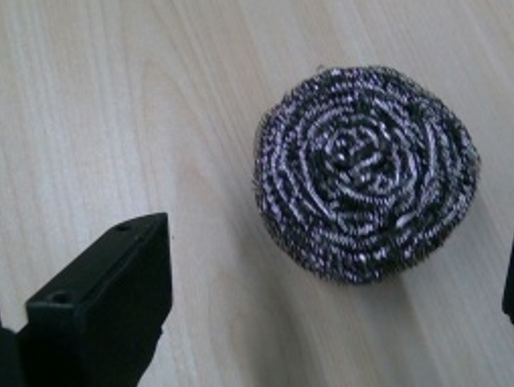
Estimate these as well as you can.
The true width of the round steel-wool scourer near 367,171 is 6 cm.
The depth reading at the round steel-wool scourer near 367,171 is 11 cm.
